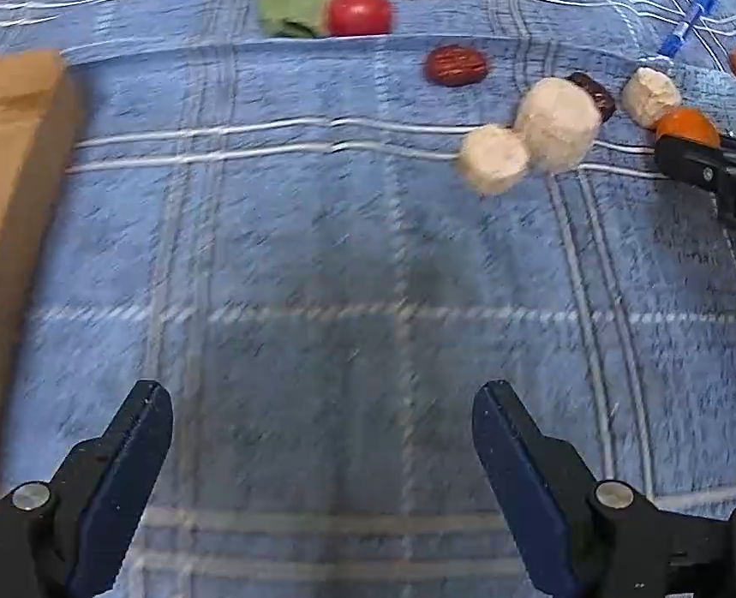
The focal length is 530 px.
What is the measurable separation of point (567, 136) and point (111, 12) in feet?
0.84

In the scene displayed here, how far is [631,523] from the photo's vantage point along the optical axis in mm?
70

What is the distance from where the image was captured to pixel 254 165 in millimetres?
203

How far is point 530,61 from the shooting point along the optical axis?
0.23m

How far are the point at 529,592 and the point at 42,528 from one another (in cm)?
13.8

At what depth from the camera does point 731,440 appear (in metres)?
0.16

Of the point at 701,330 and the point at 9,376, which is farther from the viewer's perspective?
the point at 701,330

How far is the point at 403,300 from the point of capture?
7.10 inches

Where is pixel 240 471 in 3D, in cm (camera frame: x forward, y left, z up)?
(15.4, 3.8, -5.4)

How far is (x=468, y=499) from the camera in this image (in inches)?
6.06

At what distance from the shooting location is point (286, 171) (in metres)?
0.20

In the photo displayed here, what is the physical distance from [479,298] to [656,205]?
100 millimetres

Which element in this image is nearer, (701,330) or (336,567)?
(336,567)

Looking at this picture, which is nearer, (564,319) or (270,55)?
(564,319)

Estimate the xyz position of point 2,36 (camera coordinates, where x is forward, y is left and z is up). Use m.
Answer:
(0.242, 0.229, 0.162)

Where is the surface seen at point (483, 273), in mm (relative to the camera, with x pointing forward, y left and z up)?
(186, -42, 9)

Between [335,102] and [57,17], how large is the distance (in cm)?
19.7

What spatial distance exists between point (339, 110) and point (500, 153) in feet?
0.24

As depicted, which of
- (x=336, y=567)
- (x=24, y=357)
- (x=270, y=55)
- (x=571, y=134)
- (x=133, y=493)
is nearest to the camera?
(x=133, y=493)

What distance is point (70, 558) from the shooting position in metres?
0.06

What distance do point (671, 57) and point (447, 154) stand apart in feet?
0.57

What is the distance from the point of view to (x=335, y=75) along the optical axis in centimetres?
22.7

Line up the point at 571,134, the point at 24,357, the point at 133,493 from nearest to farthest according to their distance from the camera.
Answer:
the point at 133,493, the point at 24,357, the point at 571,134
